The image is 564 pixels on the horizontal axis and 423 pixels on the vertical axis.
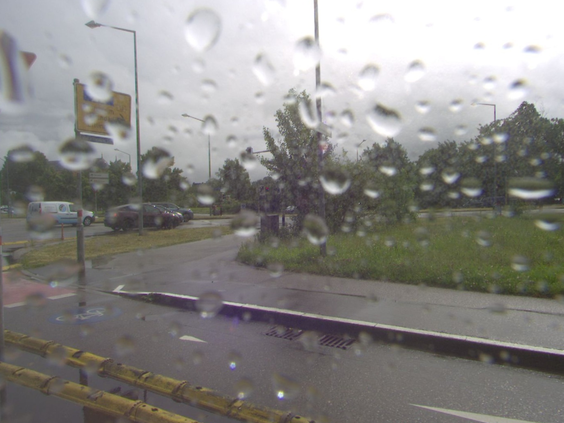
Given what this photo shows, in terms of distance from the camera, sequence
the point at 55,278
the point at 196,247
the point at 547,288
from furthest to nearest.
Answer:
the point at 196,247
the point at 55,278
the point at 547,288

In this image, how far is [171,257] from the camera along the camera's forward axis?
458 inches

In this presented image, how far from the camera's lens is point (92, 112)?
32.0 ft

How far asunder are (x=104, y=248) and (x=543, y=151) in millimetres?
38194

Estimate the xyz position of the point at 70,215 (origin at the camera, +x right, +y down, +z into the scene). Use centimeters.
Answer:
(-1560, 30, 2928)

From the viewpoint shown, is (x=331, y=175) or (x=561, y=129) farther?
(x=561, y=129)

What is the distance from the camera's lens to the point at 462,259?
27.9ft

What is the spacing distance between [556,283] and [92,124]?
32.8 ft

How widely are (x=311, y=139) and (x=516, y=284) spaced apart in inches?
453

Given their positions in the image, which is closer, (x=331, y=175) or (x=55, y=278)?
(x=55, y=278)

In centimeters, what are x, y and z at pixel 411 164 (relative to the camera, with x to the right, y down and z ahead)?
(1986, -692, 6160)

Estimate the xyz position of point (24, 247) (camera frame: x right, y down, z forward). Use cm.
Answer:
(-980, 131, 1513)

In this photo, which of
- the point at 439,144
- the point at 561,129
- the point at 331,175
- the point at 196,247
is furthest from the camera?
the point at 439,144

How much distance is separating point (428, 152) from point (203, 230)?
62.0m

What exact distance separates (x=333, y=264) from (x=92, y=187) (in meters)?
41.3

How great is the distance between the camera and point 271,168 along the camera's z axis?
15.5 m

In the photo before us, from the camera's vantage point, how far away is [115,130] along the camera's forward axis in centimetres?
1027

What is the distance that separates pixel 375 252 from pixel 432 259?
120 centimetres

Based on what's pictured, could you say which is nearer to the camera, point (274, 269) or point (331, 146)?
point (274, 269)

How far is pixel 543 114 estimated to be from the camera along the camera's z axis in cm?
3673

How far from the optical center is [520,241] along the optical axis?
11795 mm

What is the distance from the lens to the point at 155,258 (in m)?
11.5

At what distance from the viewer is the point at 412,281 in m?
6.94
